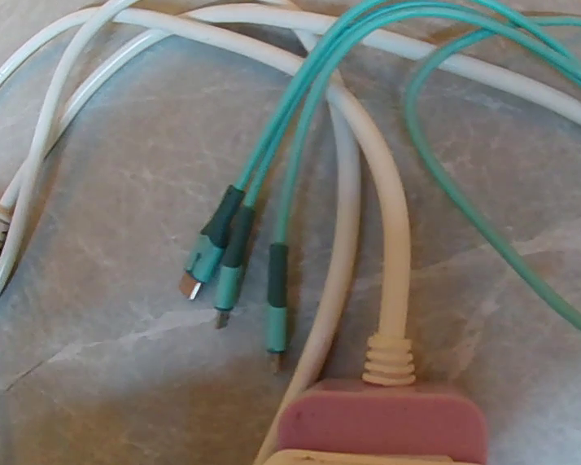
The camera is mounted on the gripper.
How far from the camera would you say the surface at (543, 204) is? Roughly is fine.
0.15 m
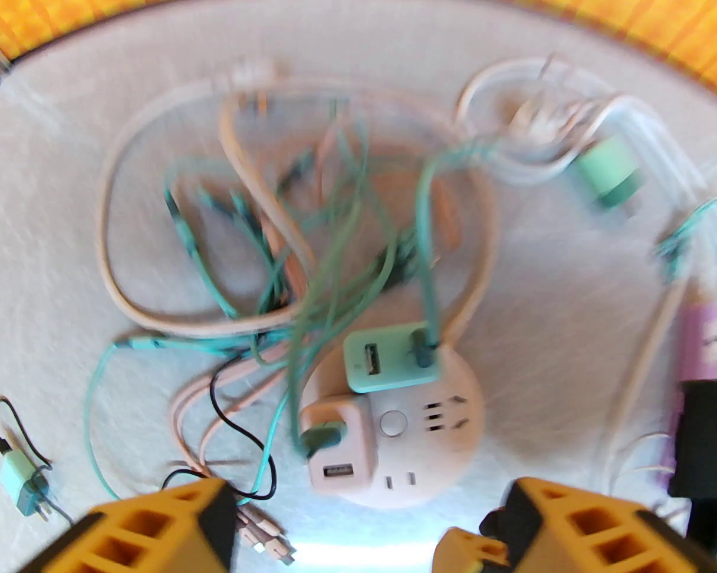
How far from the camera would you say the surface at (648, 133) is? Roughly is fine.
0.26 m
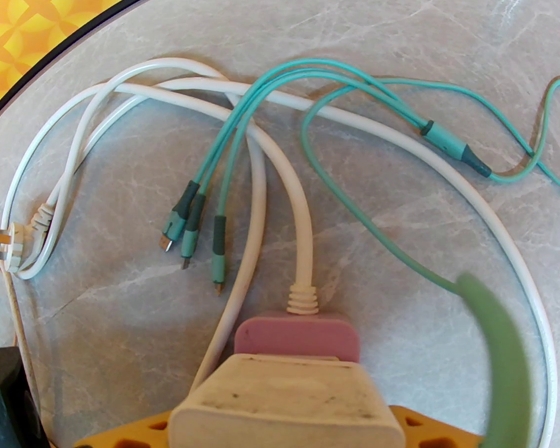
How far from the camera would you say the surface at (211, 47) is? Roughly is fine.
0.19 m
